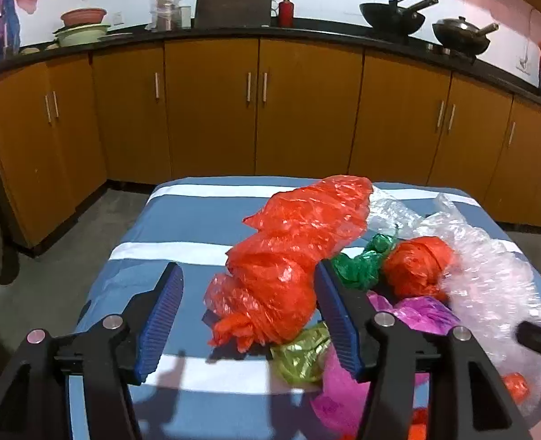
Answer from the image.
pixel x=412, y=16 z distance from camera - 0.808 meters.
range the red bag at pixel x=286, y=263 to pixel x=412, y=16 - 1.215 meters.
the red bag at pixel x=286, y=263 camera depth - 0.175 meters.
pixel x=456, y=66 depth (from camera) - 0.775 meters.
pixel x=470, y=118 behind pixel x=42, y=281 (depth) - 0.118 meters.
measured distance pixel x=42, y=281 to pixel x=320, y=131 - 1.222 meters.
